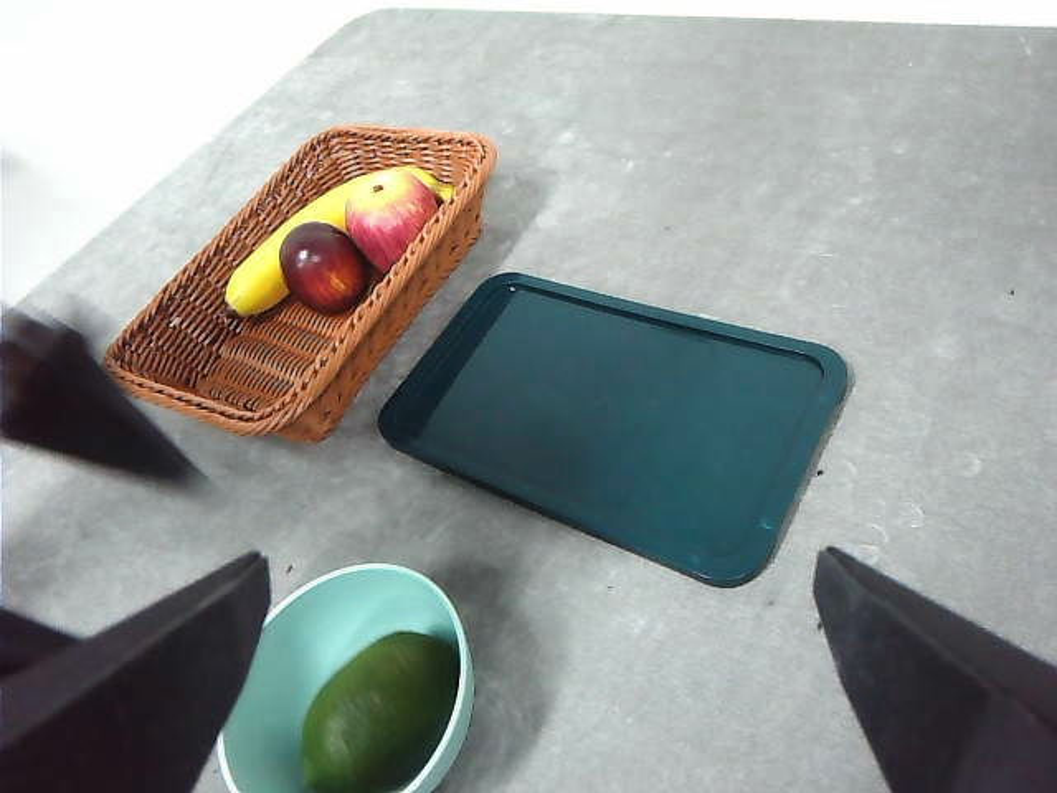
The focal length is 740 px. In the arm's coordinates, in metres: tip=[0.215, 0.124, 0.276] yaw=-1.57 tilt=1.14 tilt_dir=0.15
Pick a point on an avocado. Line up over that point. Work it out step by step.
Avocado: pixel (380, 709)
Where the gripper would land: below the image
Error right in the image ≈ -0.138 m
Error up in the image ≈ 0.062 m
Image right, in the arm's axes = (cos(yaw), sin(yaw)) = (cos(-1.57), sin(-1.57)) = (0.001, -1.000)
Image up, in the arm's axes = (-sin(yaw), cos(yaw)) = (1.000, 0.001)
Move = error right · image right + error up · image up = -0.138 · (0.001, -1.000) + 0.062 · (1.000, 0.001) = (0.062, 0.138) m
New position = tip + move = (0.215, 0.124) + (0.062, 0.138) = (0.277, 0.262) m
Length of the move = √(0.062² + 0.138²) = 0.151 m
Lined up already (within 0.02 m)? 0.151 ≥ 0.02, so no
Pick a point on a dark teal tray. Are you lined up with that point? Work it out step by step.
Dark teal tray: pixel (628, 422)
Where the gripper would land: below the image
Error right in the image ≈ -0.019 m
Error up in the image ≈ 0.234 m
Image right, in the arm's axes = (cos(yaw), sin(yaw)) = (cos(-1.57), sin(-1.57)) = (0.001, -1.000)
Image up, in the arm's axes = (-sin(yaw), cos(yaw)) = (1.000, 0.001)
Move = error right · image right + error up · image up = -0.019 · (0.001, -1.000) + 0.234 · (1.000, 0.001) = (0.234, 0.019) m
New position = tip + move = (0.215, 0.124) + (0.234, 0.019) = (0.449, 0.143) m
Length of the move = √(0.234² + 0.019²) = 0.235 m
Lined up (within 0.02 m)? 0.235 ≥ 0.02, so no
